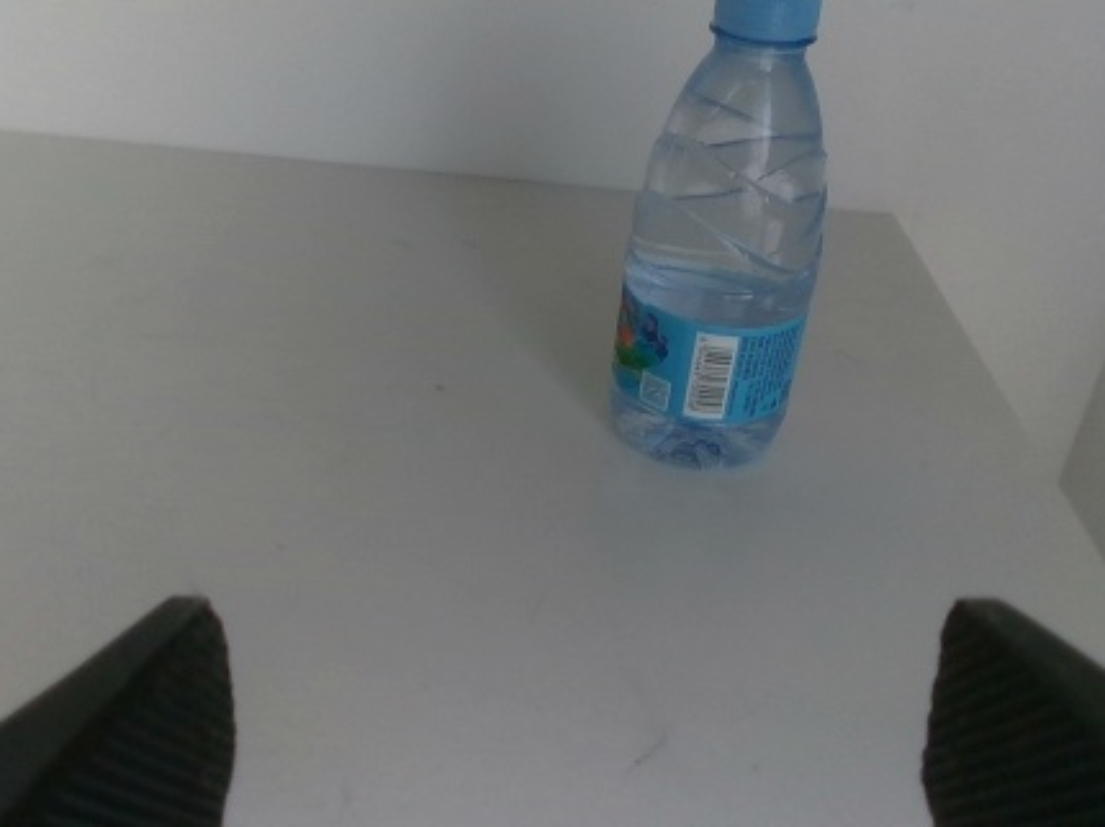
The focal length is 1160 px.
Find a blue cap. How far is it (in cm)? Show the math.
Pixel: (769, 3)
Opposite edges: (715, 1), (817, 13)
Size in pixels = √((817 − 715)² + (13 − 1)²) = 103 px
Actual size ≈ 3.1 cm
Distance from the camera = focal length × actual size ÷ size in pixels = 1160 × 3.1 ÷ 103 = 34.9 cm
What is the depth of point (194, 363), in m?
0.45
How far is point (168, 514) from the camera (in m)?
0.38
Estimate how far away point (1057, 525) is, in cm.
41.3
